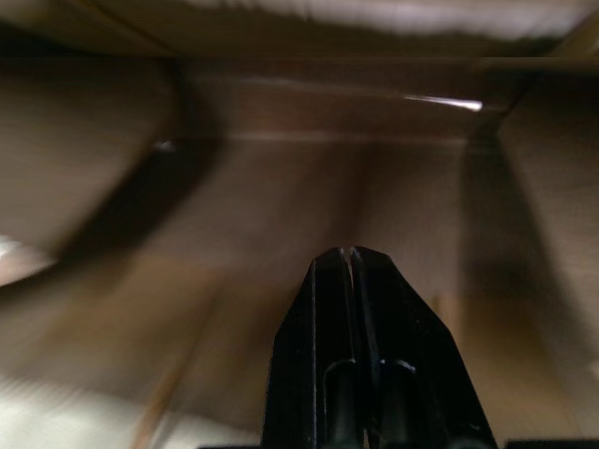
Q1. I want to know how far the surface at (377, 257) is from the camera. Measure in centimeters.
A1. It's roughly 8.5 cm from the lens.

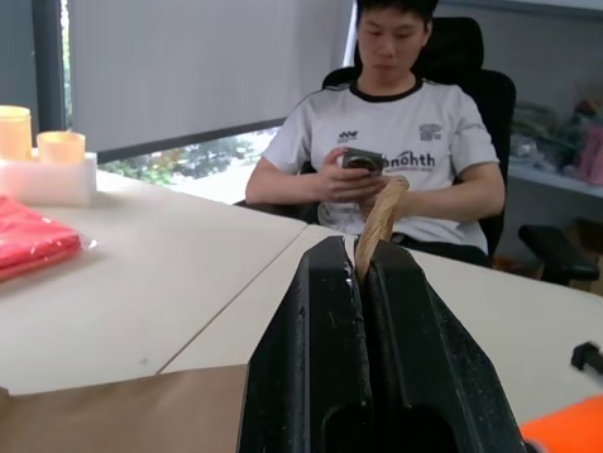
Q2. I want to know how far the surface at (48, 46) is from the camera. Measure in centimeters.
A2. It's roughly 91.2 cm from the lens.

